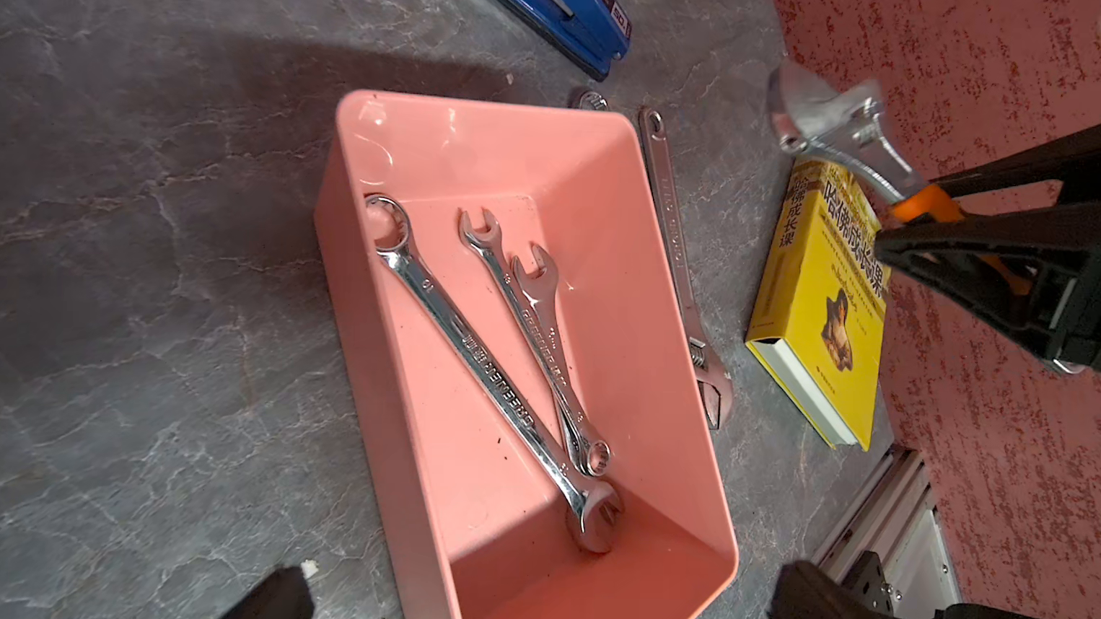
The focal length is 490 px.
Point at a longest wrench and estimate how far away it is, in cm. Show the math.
Position in the image: (713, 380)
Opposite edges: (641, 107), (724, 421)
Span in pixels = √((724 - 641)² + (421 - 107)²) = 325 px
True span ≈ 24.7 cm
Distance from the camera = focal length × true span / span in pixels = 490 × 24.7 / 325 = 37.2 cm
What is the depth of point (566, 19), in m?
0.35
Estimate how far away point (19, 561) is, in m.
0.16
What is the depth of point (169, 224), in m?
0.20
